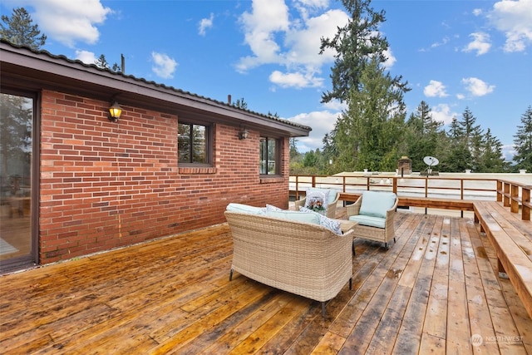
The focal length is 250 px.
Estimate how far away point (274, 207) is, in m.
2.55
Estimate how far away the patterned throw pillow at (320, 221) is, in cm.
223.4
